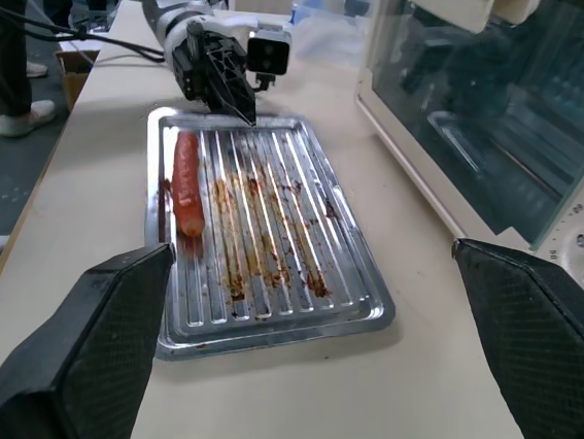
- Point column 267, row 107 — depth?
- 46.3 centimeters
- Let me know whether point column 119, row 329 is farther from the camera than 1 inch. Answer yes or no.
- yes
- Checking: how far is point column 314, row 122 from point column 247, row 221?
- 19.0 centimeters
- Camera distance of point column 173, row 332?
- 22.5 centimeters
